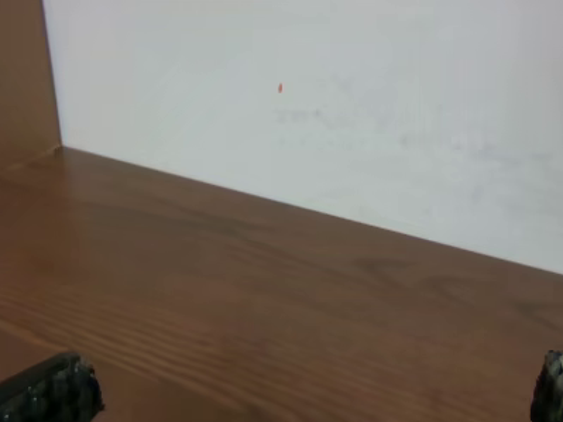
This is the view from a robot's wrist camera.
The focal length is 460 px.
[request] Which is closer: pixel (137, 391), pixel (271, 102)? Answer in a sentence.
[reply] Pixel (137, 391) is closer to the camera.
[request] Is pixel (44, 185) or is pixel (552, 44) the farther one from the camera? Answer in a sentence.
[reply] Pixel (44, 185) is the more distant one.
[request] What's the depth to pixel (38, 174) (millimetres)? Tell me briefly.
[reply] 689 millimetres or so.
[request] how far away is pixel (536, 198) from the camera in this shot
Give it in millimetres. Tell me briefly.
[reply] Somewhere near 572 millimetres.
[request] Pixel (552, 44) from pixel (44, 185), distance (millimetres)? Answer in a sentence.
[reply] It comes to 673 millimetres.
